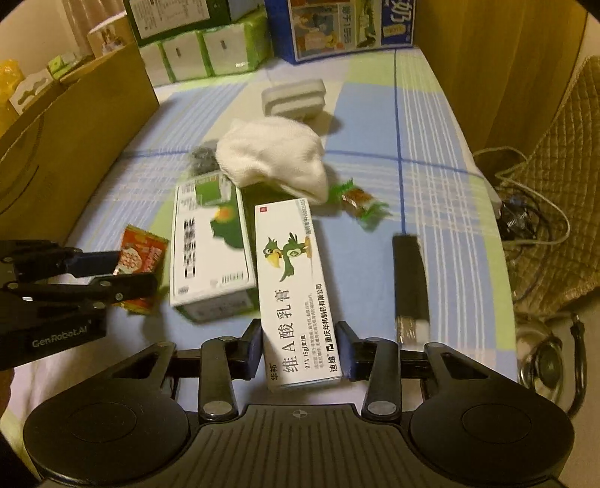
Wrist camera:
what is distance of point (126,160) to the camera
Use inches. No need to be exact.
Estimated at 12 in.

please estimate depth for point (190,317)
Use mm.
179 mm.

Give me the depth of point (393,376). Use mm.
Estimated at 72 mm.

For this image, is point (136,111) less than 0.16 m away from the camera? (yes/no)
No.

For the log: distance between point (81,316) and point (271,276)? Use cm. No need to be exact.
roughly 10 cm

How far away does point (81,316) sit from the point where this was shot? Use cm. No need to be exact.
The camera is 11 cm from point (81,316).

